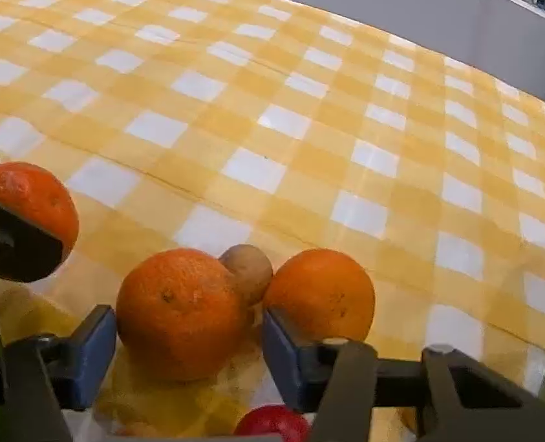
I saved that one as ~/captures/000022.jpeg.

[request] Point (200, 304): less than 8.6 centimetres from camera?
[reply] nope
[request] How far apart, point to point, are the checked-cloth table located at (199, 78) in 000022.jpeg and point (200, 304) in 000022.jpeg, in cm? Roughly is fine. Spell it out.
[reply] twenty-one centimetres
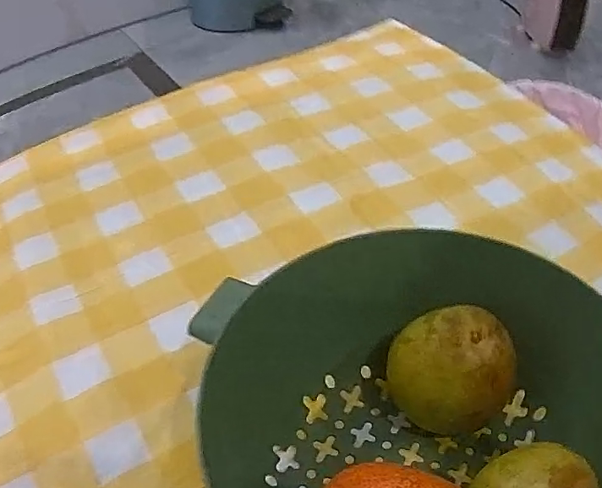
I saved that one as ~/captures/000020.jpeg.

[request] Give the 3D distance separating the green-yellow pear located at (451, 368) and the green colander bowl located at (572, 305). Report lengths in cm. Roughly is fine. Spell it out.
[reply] seven centimetres
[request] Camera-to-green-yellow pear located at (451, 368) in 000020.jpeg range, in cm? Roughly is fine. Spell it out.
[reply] twenty-six centimetres
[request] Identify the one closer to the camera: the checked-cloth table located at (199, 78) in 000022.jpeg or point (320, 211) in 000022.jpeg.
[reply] point (320, 211) in 000022.jpeg
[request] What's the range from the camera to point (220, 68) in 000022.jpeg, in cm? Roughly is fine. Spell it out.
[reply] thirty-four centimetres
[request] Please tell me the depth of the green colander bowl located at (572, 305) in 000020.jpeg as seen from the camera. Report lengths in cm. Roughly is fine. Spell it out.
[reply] twenty-eight centimetres
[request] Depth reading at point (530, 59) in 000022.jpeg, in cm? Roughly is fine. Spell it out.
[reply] one hundred forty-four centimetres
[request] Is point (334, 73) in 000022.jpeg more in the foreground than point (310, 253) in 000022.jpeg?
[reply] nope
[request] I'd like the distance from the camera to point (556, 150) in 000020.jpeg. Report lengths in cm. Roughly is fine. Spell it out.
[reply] forty-nine centimetres
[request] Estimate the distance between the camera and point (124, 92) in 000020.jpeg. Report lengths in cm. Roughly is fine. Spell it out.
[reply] one hundred thirty-eight centimetres
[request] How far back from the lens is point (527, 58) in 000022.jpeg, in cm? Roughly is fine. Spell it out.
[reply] one hundred forty-four centimetres
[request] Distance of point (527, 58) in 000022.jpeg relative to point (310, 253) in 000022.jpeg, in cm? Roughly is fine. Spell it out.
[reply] one hundred sixty-three centimetres
